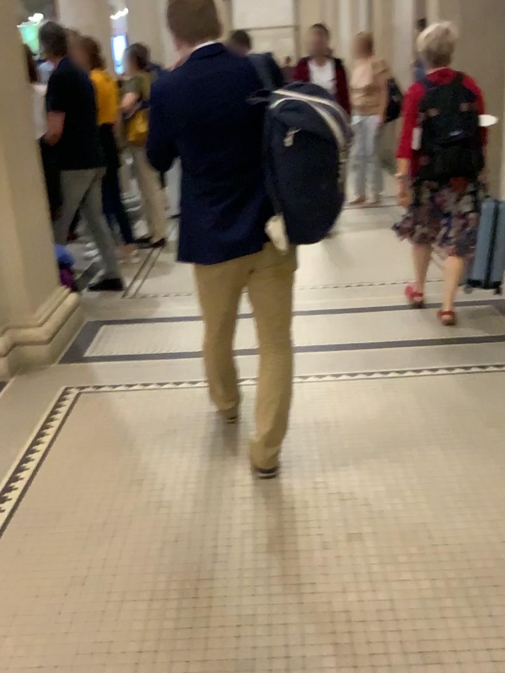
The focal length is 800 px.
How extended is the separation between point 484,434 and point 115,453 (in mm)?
1512

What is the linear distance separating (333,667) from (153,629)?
0.52 meters

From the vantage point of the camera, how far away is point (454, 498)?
2.78m

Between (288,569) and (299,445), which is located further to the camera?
(299,445)

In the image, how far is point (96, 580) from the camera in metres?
2.43

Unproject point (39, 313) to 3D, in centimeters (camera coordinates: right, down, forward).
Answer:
(-120, -13, 456)

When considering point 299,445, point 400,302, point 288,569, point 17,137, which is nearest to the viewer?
point 288,569

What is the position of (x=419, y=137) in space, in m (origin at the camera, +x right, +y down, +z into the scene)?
(0.89, -1.06, 4.34)

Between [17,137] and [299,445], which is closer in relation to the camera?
[299,445]

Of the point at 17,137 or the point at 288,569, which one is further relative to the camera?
the point at 17,137

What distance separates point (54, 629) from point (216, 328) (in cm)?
131

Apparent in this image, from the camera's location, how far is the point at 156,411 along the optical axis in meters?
3.68

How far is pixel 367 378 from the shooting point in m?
3.92

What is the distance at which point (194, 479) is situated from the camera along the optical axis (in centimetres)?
302

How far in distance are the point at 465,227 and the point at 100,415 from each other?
7.54ft

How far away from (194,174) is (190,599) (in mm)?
1424

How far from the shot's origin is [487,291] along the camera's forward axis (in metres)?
4.81

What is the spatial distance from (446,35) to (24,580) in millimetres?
3534

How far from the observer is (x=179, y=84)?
110 inches

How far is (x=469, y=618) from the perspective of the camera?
85.0 inches

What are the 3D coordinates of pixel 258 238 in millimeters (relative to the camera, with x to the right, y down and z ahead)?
(21, -344, 2857)

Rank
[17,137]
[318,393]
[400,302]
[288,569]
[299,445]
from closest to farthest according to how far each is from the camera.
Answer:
[288,569] → [299,445] → [318,393] → [17,137] → [400,302]

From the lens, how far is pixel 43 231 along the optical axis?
15.6 feet
